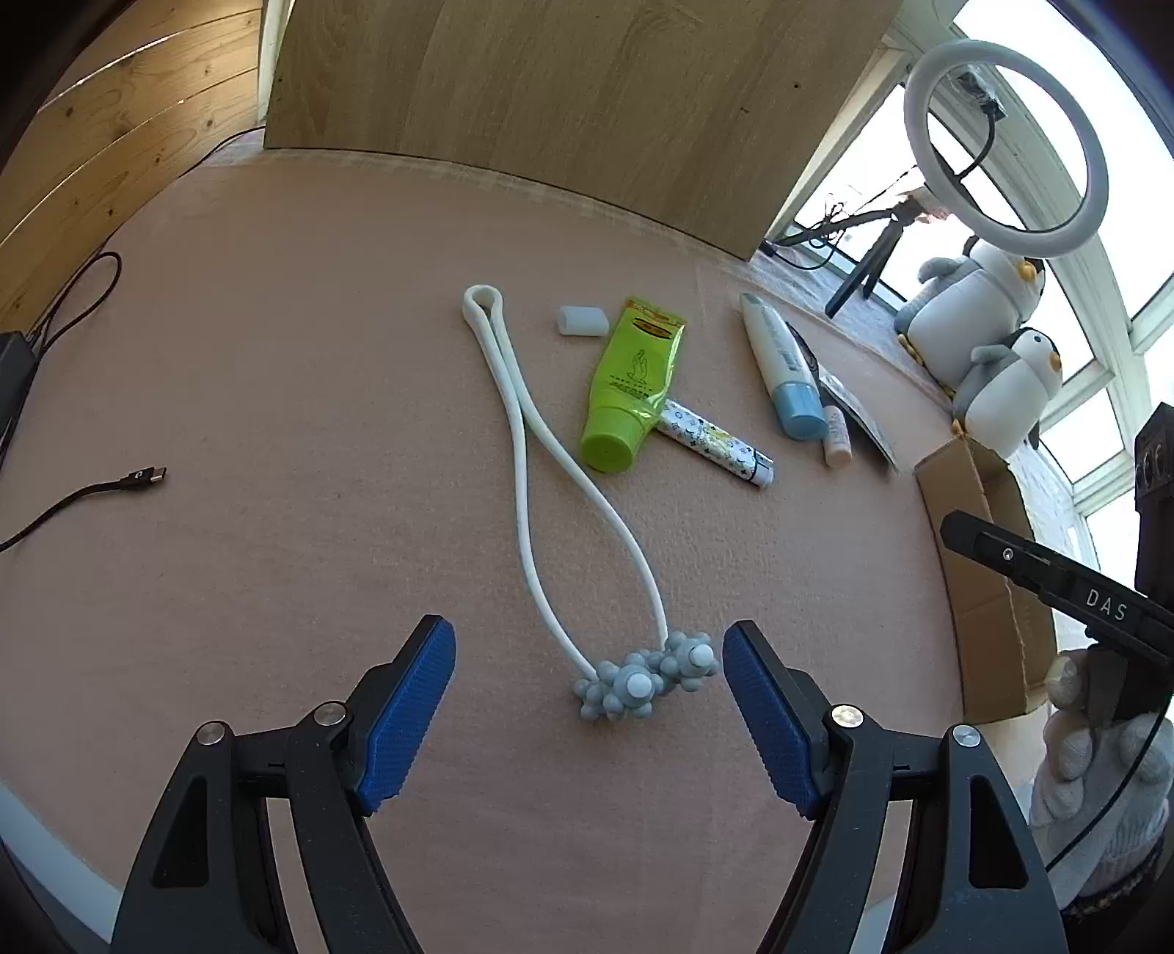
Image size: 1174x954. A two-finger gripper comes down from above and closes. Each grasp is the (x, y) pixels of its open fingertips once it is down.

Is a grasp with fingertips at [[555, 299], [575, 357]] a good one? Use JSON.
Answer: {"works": true}

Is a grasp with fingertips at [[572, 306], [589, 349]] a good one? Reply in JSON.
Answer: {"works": true}

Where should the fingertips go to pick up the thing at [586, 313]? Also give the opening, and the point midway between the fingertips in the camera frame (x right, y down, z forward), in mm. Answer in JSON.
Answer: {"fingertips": [[539, 338], [613, 314]], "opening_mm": 63, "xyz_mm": [-6, -110, 268]}

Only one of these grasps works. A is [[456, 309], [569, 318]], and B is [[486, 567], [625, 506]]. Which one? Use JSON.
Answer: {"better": "B", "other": "off_balance"}

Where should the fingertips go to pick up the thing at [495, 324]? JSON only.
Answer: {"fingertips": [[491, 556], [616, 503]]}

